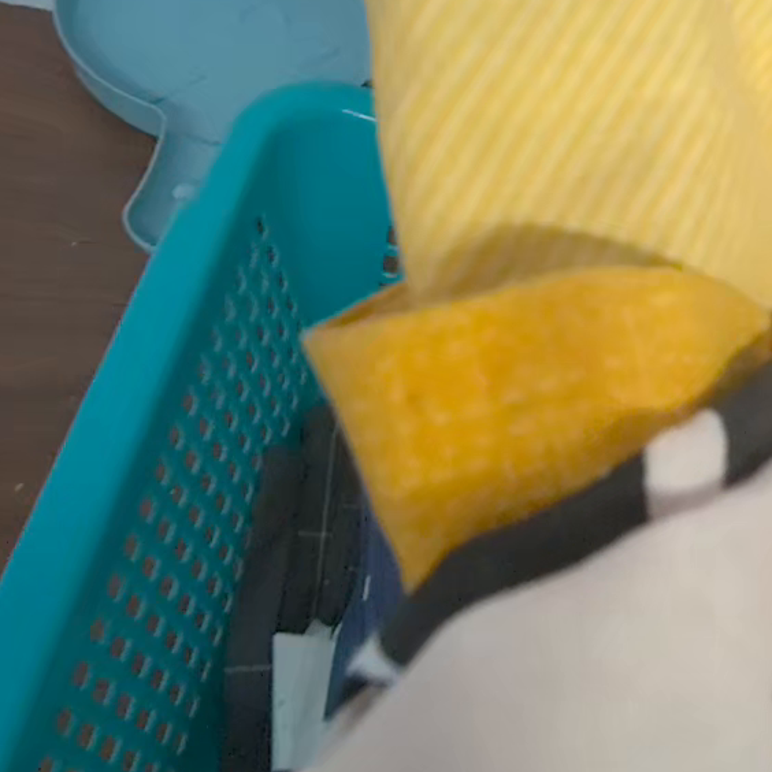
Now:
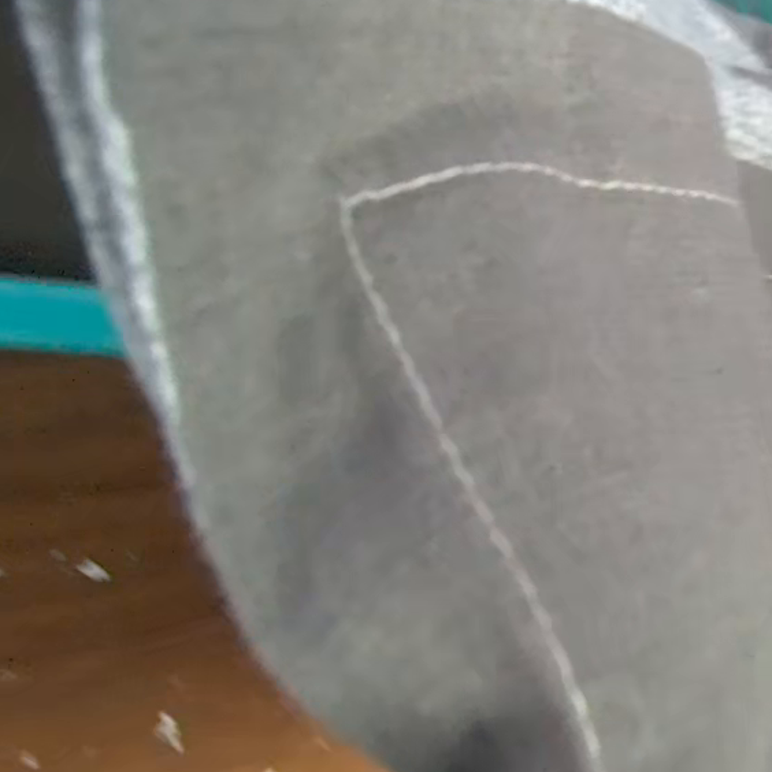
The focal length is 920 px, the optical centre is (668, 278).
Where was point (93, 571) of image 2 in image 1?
out of view
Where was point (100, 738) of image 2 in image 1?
out of view
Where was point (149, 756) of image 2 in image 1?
out of view
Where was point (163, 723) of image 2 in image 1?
out of view
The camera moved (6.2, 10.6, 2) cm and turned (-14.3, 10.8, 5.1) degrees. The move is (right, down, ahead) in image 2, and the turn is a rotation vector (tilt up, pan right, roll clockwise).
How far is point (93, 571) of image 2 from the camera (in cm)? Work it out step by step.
In image 1: out of view, so can't triangulate
Depth by eye ≈ 27.4 cm
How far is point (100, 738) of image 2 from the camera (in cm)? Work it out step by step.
In image 1: out of view, so can't triangulate
Depth by eye ≈ 26.2 cm
